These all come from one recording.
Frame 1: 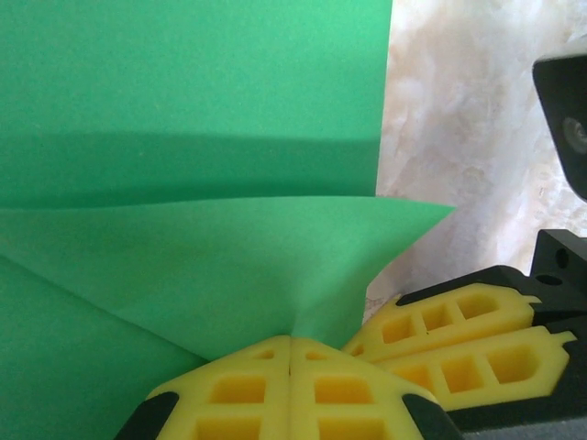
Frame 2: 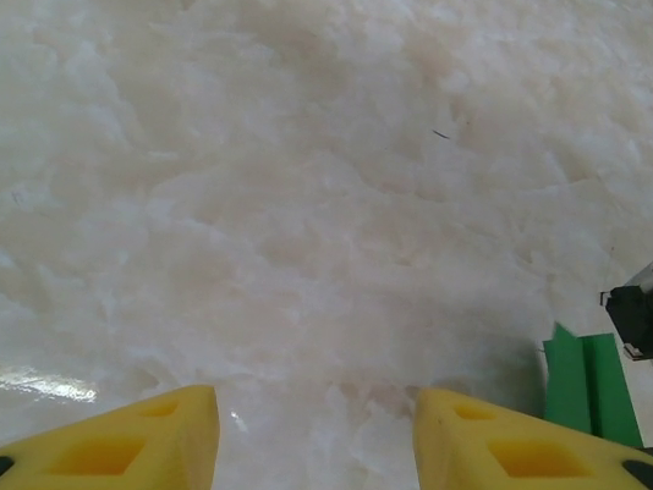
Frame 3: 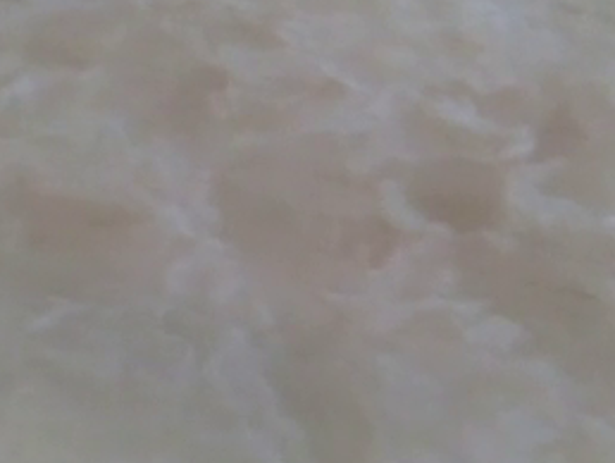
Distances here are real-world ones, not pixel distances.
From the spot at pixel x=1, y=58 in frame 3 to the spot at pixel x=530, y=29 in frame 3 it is 23cm.
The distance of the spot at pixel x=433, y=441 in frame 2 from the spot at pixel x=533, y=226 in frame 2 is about 26cm.
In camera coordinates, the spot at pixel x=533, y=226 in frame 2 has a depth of 31cm.
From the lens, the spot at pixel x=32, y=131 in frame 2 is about 22cm away.
